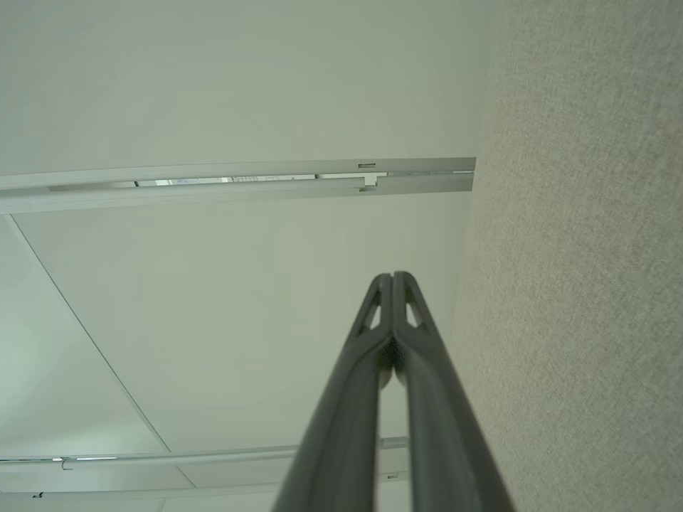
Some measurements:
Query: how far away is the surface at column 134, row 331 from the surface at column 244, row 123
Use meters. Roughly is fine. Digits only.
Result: 0.59
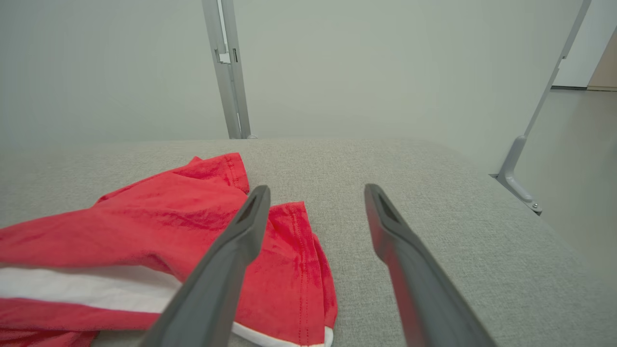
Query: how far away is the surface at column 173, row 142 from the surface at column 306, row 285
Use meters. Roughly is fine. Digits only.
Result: 0.37
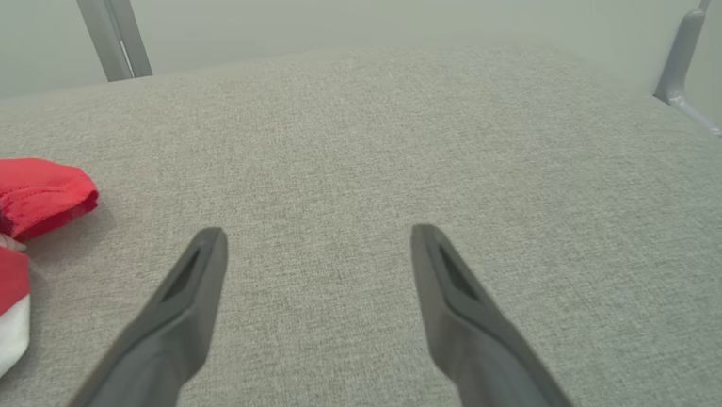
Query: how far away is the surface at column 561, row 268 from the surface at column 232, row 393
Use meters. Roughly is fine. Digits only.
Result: 0.16
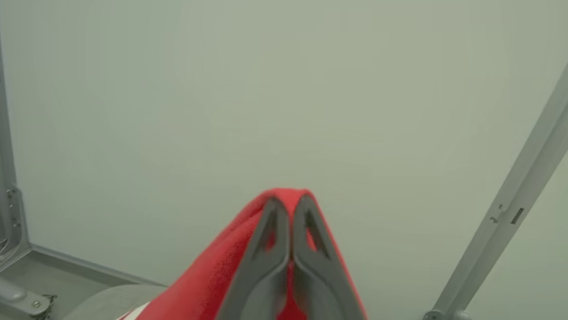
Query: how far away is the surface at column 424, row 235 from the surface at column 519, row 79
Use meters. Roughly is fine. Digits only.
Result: 0.25
